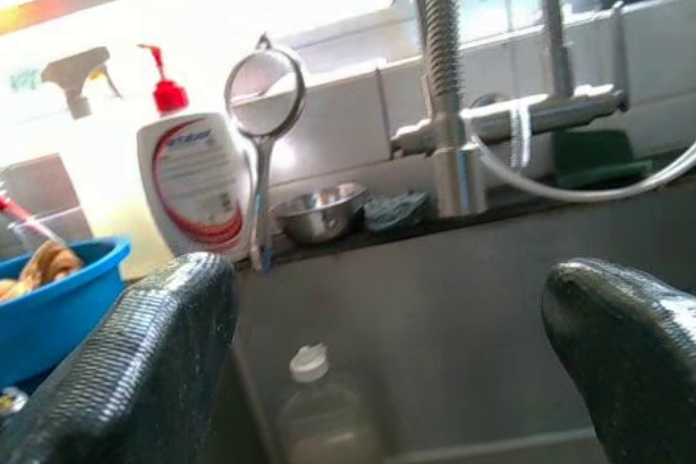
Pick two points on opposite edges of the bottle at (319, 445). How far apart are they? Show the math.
Actual span: about 7.4 cm
Opposite edges: (287, 454), (376, 430)
Span in the image = sqrt((376 - 287)^2 + (454 - 430)^2) = 92 px
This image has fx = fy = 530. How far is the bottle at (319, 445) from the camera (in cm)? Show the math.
Depth = focal length * actual span / span in the image = 530 * 7.4 / 92 = 42.6 cm
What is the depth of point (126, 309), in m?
0.068
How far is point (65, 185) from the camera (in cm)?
48.1
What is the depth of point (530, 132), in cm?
41.9
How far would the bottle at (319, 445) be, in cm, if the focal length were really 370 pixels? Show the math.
Depth = focal length * actual span / span in the image = 370 * 7.4 / 92 = 29.8 cm
